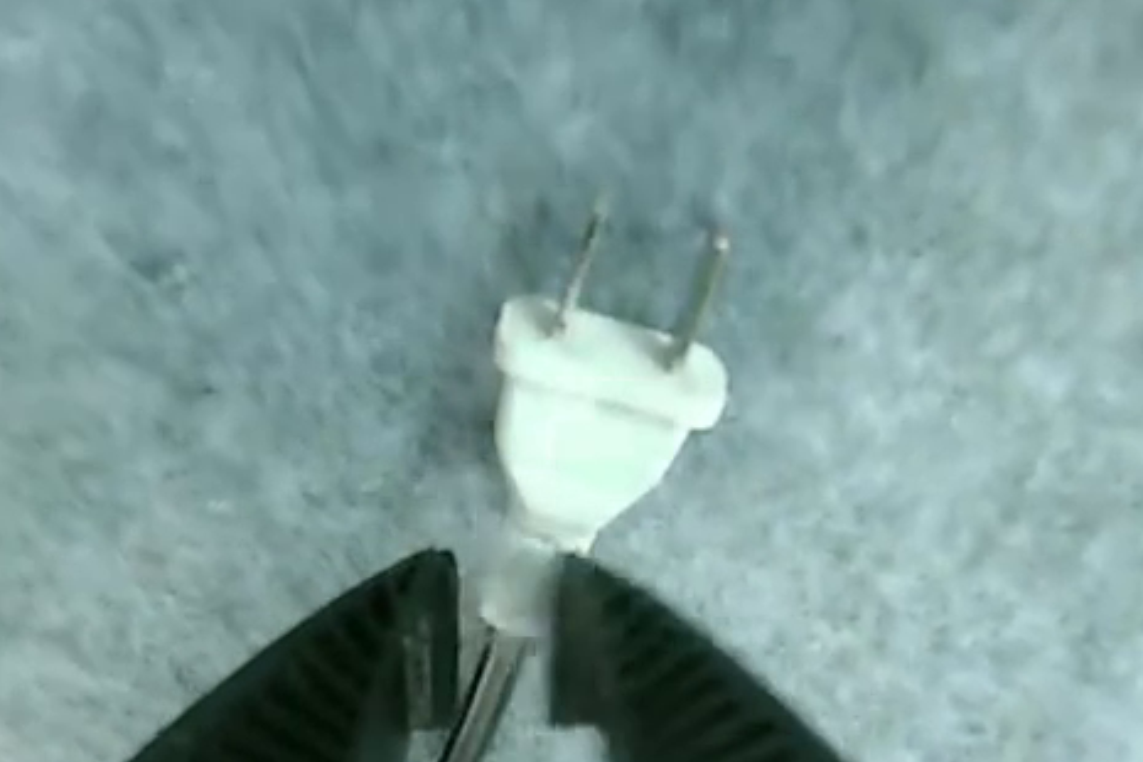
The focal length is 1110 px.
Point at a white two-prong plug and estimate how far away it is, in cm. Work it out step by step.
Position in the image: (605, 394)
Endpoints: (505, 381), (726, 381)
Size in the image = 726 − 505 = 221 px
Physical size ≈ 2.2 cm
Depth = focal length × physical size / size in the image = 1110 × 2.2 / 221 = 11.0 cm
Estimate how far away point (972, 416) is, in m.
0.124
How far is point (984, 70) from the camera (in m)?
0.109
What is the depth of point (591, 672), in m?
0.107
